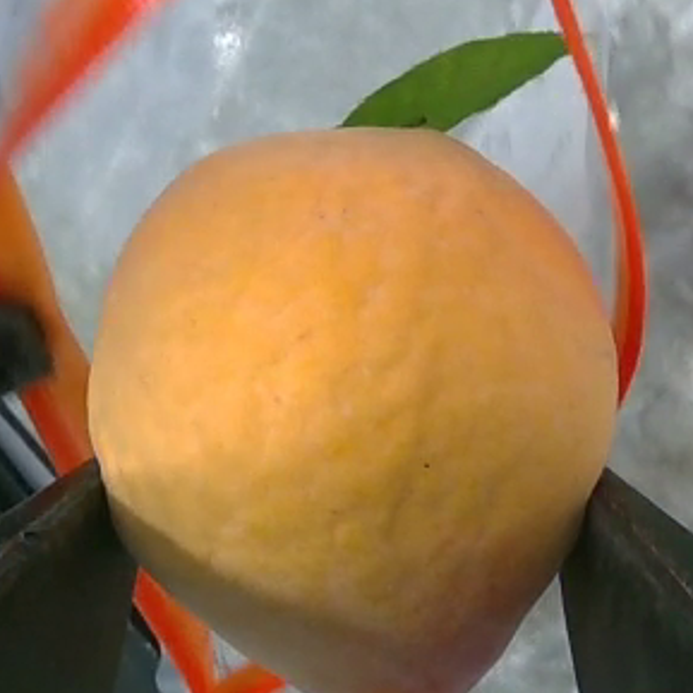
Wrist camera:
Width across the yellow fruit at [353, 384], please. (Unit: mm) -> 70
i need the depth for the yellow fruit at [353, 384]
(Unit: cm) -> 10.5
